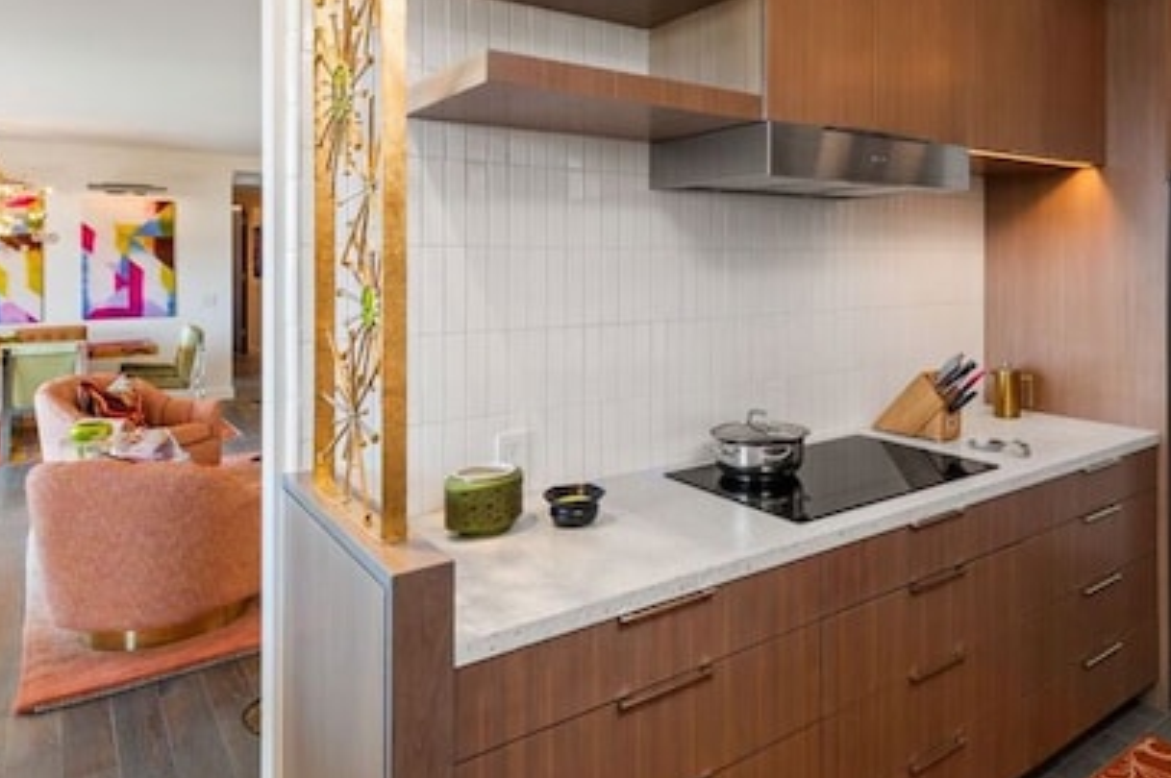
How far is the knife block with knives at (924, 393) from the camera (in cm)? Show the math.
Endpoints: (971, 357), (899, 436)
True size ≈ 34.9 cm
Size in the image = sqrt((971 - 899)^2 + (436 - 357)^2) = 107 px
Focal length ≈ 840 px
Depth = focal length * true size / size in the image = 840 * 34.9 / 107 = 274.0 cm
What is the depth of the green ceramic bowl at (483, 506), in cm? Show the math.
Endpoints: (443, 502), (523, 502)
True size ≈ 16.0 cm
Size in the image = 523 - 443 = 80 px
Depth = focal length * true size / size in the image = 840 * 16.0 / 80 = 168.0 cm
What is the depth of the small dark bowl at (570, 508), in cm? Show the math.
Endpoints: (544, 494), (604, 494)
True size ≈ 12.8 cm
Size in the image = 604 - 544 = 60 px
Depth = focal length * true size / size in the image = 840 * 12.8 / 60 = 179.2 cm
